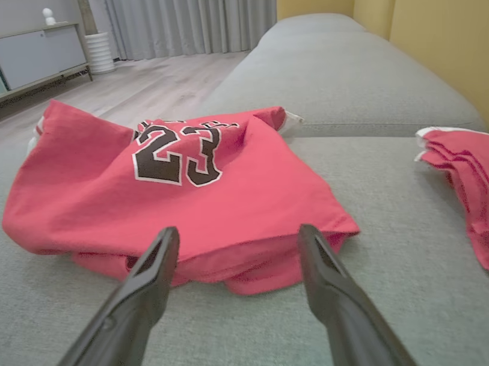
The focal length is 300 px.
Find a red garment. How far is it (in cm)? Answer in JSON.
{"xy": [208, 176], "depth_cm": 29.0}
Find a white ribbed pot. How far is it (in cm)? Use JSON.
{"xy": [101, 60], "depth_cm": 290.2}
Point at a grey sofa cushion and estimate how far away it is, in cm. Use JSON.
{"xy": [323, 69], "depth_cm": 68.2}
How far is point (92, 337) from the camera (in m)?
0.070
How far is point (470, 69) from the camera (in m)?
0.600
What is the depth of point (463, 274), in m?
0.180
